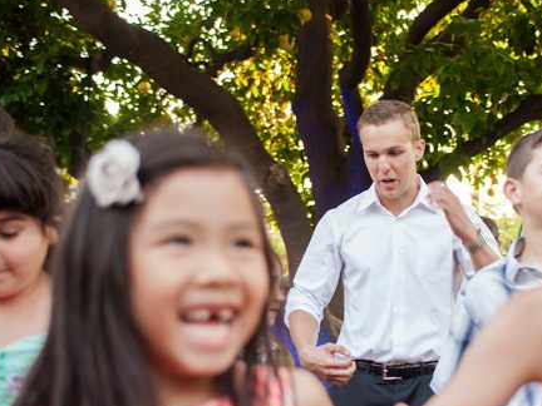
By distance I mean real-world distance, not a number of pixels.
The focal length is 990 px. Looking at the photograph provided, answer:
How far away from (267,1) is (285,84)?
446cm

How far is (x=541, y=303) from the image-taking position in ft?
5.03

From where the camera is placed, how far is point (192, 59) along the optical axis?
451 inches

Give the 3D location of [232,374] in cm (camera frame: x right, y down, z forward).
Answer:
(-6, 29, 166)

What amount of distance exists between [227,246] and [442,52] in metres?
7.13

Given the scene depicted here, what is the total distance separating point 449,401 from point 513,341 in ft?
0.47

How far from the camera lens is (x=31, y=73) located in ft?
28.4

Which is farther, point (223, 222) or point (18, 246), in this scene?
point (18, 246)

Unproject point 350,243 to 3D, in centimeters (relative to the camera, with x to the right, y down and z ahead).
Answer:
(38, 20, 475)

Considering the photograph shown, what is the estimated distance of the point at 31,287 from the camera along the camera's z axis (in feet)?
9.05

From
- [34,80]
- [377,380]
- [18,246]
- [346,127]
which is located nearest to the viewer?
[18,246]

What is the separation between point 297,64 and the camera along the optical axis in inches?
360

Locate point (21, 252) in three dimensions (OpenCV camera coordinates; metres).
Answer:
(-0.65, 0.13, 2.66)

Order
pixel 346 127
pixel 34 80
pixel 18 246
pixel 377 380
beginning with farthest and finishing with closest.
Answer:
1. pixel 346 127
2. pixel 34 80
3. pixel 377 380
4. pixel 18 246

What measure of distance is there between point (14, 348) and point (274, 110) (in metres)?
10.3

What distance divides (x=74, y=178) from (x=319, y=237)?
5.96 meters

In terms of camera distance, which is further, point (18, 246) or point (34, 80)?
point (34, 80)

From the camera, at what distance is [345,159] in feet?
29.5

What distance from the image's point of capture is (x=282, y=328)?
8169 mm

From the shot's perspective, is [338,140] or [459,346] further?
[338,140]

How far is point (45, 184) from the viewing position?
2.73 m

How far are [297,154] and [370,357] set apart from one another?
332 inches

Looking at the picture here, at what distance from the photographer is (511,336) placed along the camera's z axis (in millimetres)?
1532
